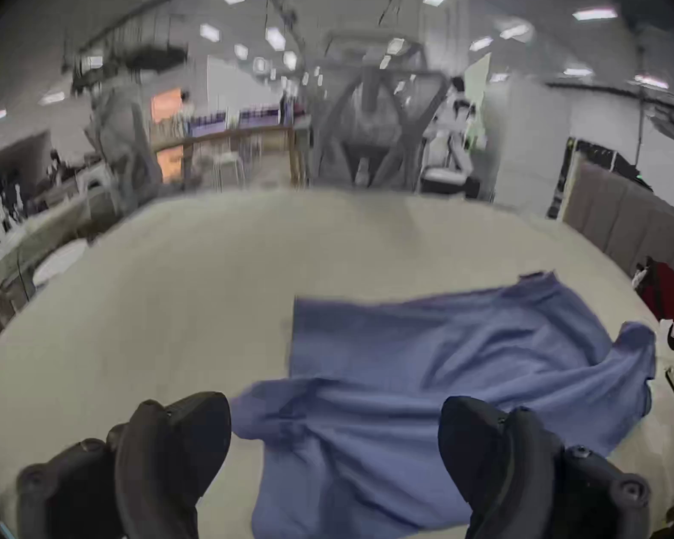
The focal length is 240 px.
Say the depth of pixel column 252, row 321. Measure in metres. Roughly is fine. 0.3
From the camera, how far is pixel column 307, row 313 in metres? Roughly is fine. 0.3
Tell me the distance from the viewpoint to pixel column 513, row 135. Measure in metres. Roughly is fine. 2.2
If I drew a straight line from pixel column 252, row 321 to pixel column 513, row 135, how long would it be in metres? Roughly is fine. 3.4
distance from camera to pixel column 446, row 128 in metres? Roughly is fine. 2.3
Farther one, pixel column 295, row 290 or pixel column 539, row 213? pixel column 539, row 213
